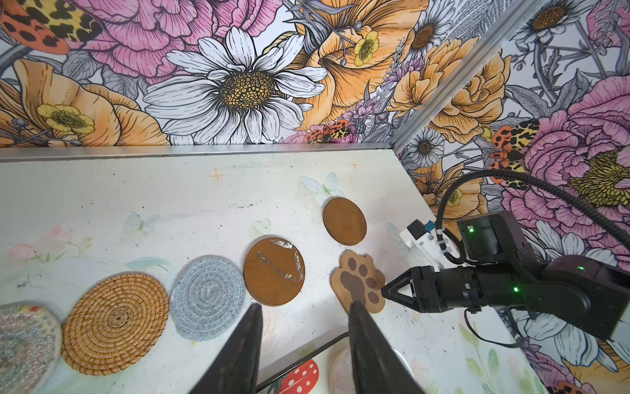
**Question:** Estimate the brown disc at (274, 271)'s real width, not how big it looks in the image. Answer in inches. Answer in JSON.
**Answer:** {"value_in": 4.2}

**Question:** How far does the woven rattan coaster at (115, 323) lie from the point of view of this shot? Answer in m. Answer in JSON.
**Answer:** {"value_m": 0.280}

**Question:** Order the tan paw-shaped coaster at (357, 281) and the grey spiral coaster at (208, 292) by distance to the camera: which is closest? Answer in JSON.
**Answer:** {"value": "grey spiral coaster"}

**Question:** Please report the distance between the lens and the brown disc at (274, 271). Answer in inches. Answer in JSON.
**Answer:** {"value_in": 15.1}

